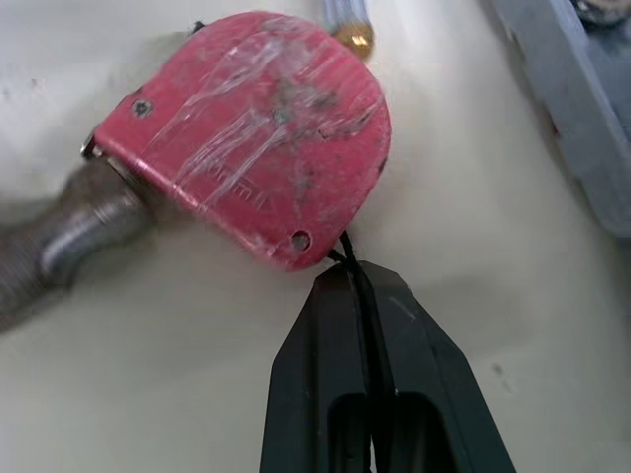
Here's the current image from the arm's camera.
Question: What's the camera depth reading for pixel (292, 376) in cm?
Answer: 6.3 centimetres

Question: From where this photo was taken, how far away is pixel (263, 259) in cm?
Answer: 8.1 centimetres

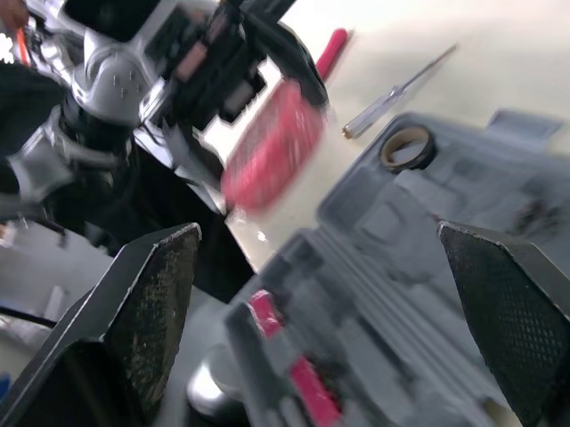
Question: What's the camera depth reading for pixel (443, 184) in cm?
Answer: 23.7 centimetres

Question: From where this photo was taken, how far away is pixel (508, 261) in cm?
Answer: 6.9 centimetres

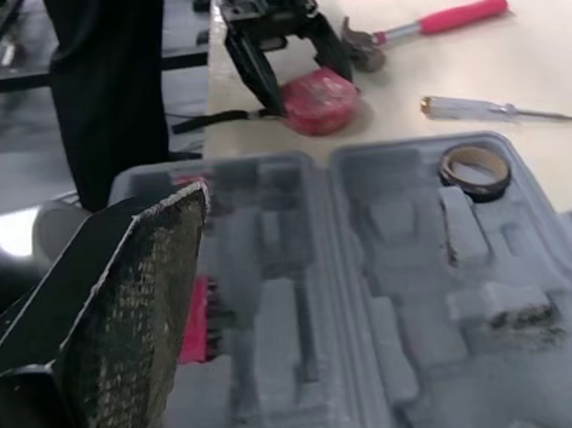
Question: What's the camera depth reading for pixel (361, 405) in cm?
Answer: 24.0 centimetres

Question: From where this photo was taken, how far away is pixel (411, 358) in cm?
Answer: 25.8 centimetres

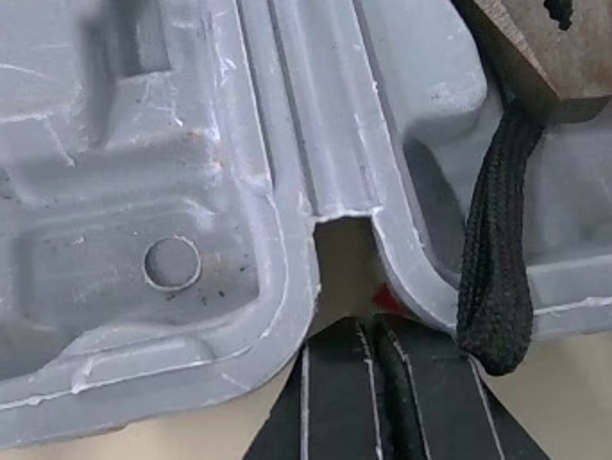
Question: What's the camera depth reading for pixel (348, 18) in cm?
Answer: 10.0 centimetres

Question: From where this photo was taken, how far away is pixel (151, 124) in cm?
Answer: 10.0 centimetres

